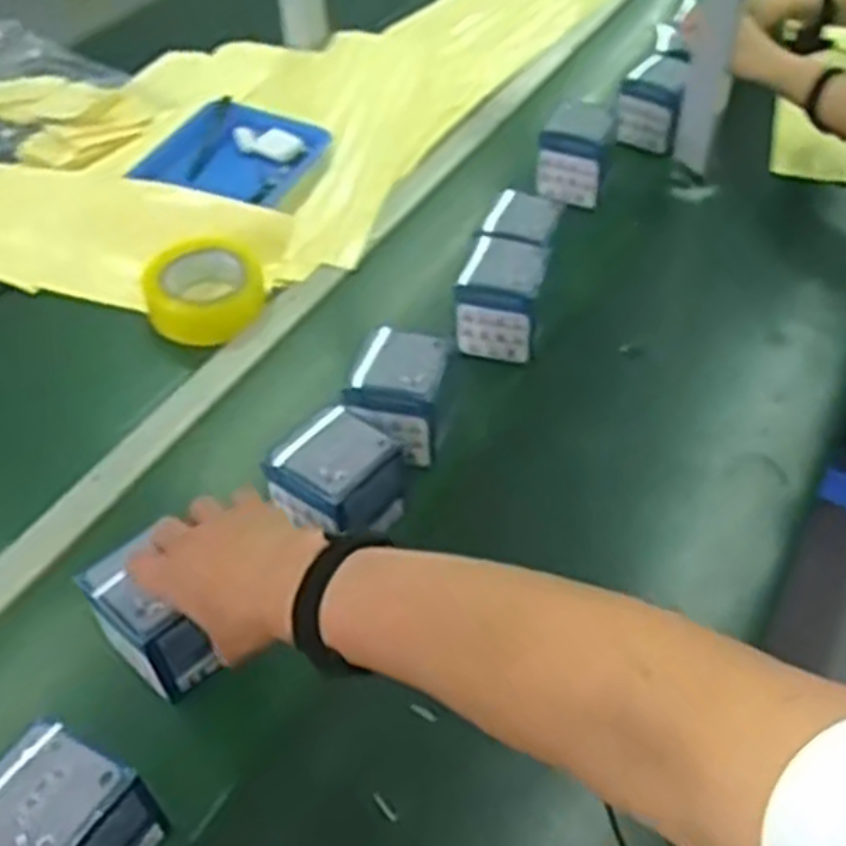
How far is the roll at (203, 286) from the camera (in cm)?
102.4
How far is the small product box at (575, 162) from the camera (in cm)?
117.1
